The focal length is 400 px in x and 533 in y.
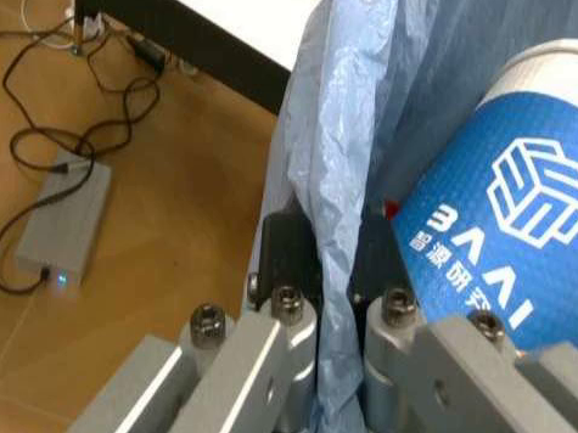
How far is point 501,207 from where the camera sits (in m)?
0.122

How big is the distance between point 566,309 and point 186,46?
0.266 metres

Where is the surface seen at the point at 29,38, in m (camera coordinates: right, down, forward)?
(-0.777, -0.401, 1.162)

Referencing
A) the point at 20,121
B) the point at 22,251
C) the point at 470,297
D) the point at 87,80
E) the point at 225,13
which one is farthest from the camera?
the point at 87,80

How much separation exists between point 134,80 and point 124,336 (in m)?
0.658

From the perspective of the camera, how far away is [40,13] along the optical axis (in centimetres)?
121.9

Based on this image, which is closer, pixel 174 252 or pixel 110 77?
pixel 174 252

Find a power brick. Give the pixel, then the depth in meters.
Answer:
(61, 230), 0.910 meters

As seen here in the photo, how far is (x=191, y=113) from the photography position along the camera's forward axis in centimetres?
130.9

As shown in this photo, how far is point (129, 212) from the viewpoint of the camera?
1.052 metres

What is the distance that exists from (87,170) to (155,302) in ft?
1.022

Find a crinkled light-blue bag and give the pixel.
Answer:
[388,68]

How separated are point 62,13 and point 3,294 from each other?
759 millimetres

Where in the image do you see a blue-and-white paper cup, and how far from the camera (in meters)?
[545,214], 0.119 meters

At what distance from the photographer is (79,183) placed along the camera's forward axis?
3.214 ft

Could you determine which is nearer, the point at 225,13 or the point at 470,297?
the point at 470,297

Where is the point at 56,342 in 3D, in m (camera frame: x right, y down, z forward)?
(-0.496, 0.202, 0.841)

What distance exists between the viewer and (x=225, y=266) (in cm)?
110.2

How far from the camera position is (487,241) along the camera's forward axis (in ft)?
0.389

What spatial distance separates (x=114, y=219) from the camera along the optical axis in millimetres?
1024
